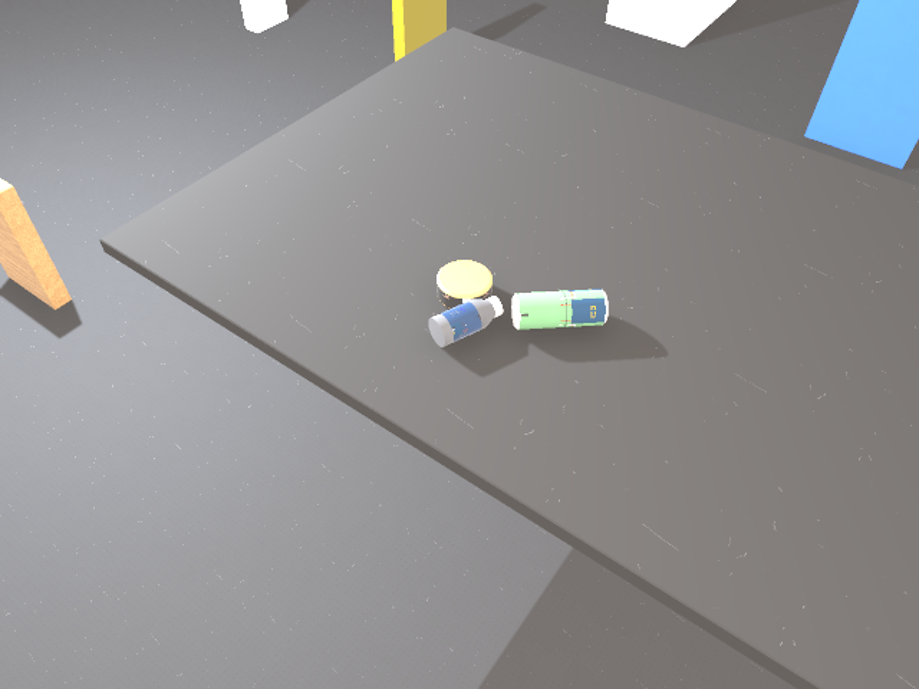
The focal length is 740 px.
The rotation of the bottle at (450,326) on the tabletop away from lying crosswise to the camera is 33 deg.
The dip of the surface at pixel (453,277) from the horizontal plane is 0 deg.
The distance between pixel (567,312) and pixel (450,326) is 17 cm.
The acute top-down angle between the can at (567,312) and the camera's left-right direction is 5 deg.
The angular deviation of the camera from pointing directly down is 42 deg.
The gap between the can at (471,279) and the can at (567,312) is 4 cm.
